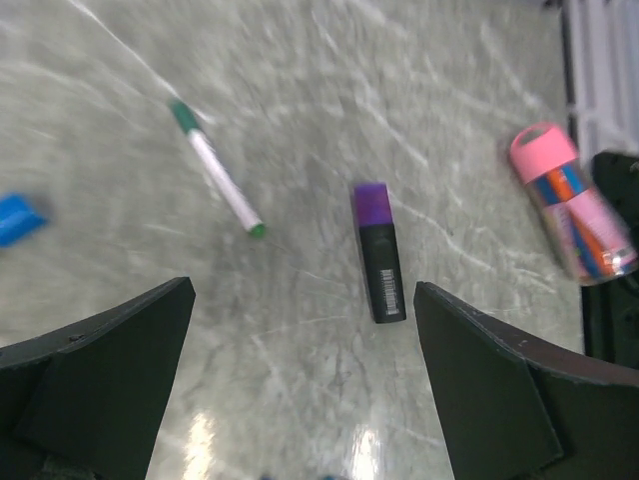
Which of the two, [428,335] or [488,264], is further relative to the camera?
[488,264]

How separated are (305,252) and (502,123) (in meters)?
0.218

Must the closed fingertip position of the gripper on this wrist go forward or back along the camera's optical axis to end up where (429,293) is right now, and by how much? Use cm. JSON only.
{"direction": "back", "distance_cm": 1.9}

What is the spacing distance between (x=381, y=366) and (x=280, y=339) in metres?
0.077

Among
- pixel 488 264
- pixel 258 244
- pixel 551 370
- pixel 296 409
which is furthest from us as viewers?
pixel 488 264

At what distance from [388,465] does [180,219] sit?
231 mm

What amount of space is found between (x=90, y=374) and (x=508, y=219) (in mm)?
328

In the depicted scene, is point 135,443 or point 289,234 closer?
point 135,443

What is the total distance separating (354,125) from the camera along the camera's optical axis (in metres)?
0.327

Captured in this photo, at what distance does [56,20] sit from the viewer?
308 mm

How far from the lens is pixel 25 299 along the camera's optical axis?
0.260 meters

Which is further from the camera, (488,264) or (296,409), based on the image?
(488,264)

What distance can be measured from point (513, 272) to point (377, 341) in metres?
0.130

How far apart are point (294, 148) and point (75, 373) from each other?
0.849 ft

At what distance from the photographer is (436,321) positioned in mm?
122

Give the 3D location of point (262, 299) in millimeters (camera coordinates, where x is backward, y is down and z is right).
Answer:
(-284, 41, -41)

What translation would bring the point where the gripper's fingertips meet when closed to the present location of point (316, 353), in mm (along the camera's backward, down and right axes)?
(-132, 62, 4)

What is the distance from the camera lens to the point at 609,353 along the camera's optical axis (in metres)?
0.312

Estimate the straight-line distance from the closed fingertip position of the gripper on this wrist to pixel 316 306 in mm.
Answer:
143

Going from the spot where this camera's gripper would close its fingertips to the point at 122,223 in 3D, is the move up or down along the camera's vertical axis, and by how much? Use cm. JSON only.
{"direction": "up", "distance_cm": 3.1}

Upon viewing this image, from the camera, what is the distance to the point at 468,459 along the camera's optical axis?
96 mm

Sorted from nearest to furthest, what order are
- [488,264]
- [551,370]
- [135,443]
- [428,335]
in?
[551,370] → [135,443] → [428,335] → [488,264]

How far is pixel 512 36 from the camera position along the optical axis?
376 millimetres

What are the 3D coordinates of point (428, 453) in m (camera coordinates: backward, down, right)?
(-0.278, 0.151, 0.079)

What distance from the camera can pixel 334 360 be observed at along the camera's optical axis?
28.3cm

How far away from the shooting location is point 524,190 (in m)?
0.340

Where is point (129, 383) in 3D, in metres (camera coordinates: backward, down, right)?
(-0.101, 0.037, -0.049)
